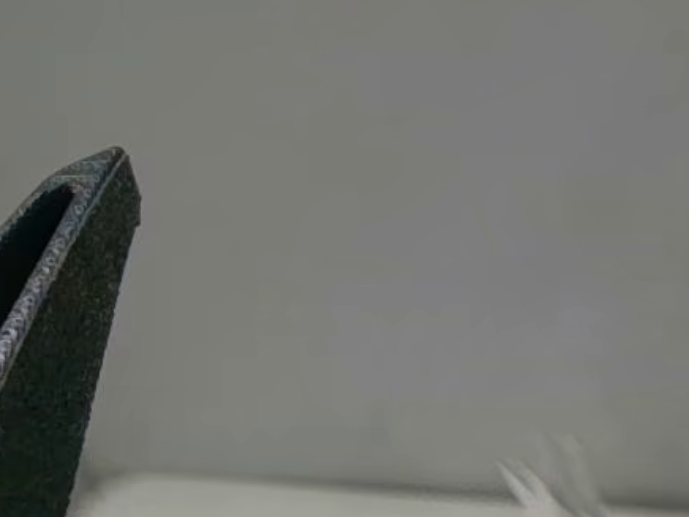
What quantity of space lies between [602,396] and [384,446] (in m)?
0.125

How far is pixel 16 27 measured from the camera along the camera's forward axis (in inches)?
18.22

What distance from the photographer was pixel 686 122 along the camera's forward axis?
389 mm

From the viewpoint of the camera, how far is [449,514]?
540mm

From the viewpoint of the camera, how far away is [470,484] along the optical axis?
542 millimetres

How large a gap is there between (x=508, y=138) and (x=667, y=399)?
15.2cm

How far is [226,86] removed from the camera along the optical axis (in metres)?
0.446

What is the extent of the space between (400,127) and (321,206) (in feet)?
0.193

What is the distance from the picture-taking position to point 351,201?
0.461 meters

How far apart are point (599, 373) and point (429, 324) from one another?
3.30 inches

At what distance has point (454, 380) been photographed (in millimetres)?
504

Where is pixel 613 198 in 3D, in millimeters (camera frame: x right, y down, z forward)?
(114, -25, 418)

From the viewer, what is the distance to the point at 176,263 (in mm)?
515

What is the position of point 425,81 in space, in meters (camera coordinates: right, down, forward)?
(0.035, -0.073, 0.415)

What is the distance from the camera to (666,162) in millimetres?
401

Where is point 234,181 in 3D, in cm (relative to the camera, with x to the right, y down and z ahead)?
(-4.8, -3.6, 47.5)
